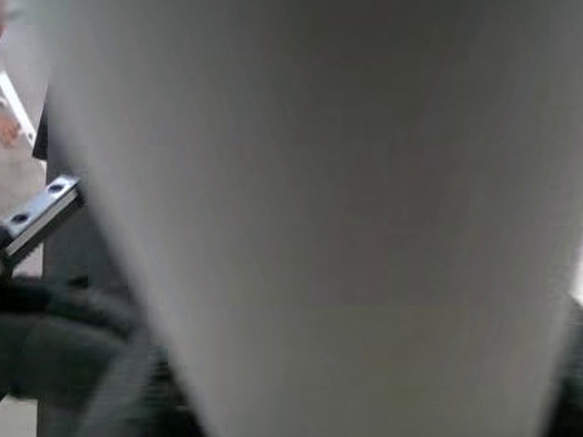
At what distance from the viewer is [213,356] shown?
6.4 centimetres

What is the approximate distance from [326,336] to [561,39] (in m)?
0.037

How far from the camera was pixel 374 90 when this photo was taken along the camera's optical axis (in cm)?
4.3

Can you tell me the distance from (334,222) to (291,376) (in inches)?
0.88

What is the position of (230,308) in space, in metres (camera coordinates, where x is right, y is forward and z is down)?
(-0.007, 0.058, 0.010)

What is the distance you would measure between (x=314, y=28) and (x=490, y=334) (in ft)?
0.125

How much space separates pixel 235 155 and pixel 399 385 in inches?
1.28

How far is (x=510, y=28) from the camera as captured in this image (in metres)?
0.040

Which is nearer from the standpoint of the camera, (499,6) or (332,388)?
(499,6)

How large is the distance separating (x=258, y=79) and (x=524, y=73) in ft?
0.075

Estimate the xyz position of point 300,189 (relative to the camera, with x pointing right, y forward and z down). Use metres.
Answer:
(0.001, 0.048, -0.003)

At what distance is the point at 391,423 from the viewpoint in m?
0.062

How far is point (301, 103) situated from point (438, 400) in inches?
1.54

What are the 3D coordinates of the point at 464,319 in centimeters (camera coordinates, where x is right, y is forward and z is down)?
(1.9, 5.4, 1.1)

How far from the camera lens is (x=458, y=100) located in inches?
1.67

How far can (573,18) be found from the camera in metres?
0.041

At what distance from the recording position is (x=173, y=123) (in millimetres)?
47

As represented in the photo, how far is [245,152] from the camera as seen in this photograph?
0.155ft

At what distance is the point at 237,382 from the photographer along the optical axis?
6.5 cm
